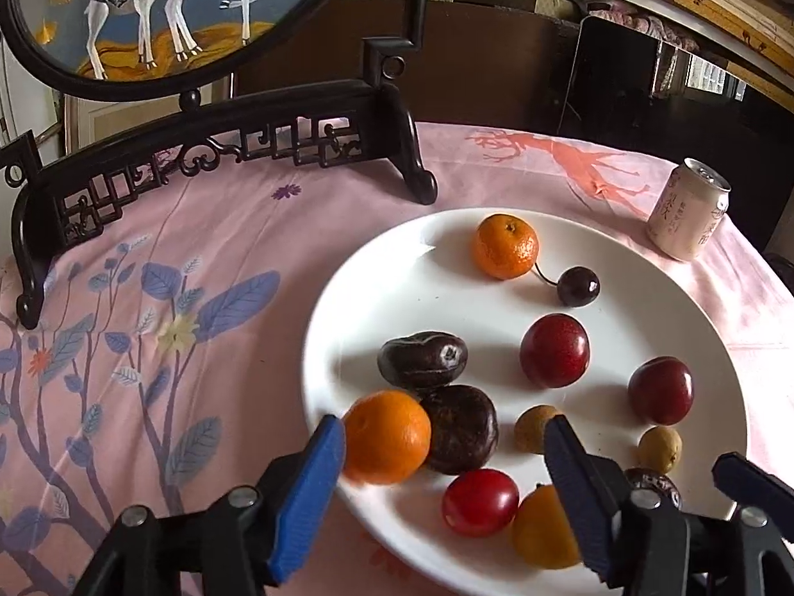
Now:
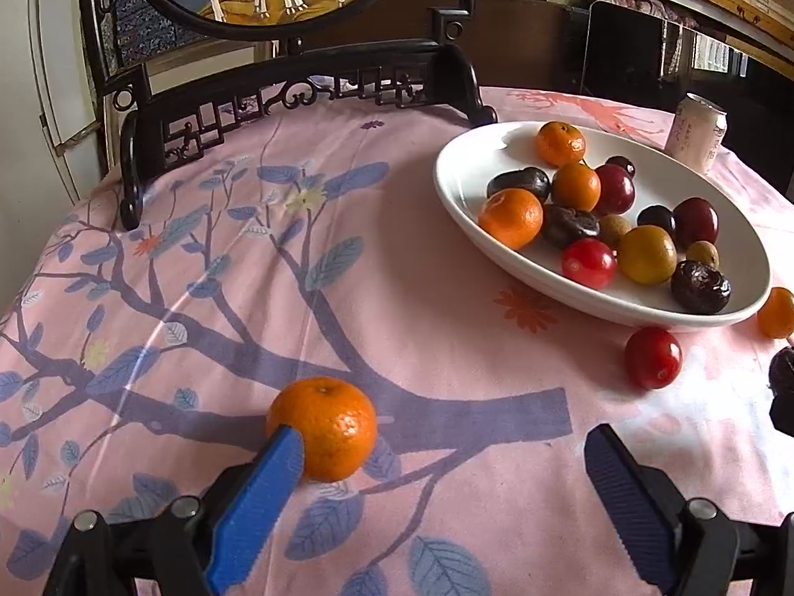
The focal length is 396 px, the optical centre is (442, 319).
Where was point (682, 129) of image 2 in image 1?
[673, 206]
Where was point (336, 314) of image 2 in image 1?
hidden
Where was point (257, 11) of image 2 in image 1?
[142, 61]
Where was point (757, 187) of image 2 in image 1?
[752, 273]
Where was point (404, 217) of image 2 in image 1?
[275, 384]
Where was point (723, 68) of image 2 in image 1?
[717, 88]
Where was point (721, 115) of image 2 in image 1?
[724, 193]
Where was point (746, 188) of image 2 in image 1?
[739, 276]
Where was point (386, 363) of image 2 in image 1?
out of view
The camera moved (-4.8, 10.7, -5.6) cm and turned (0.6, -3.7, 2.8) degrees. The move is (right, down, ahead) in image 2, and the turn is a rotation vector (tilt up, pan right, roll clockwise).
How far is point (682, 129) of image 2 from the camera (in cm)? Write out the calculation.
Match in image 1: (673, 206)
Lens distortion: too large to triangulate
Depth ≈ 35.6 cm
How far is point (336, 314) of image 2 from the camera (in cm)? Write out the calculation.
Match in image 1: hidden, so can't triangulate
Depth ≈ 20.1 cm
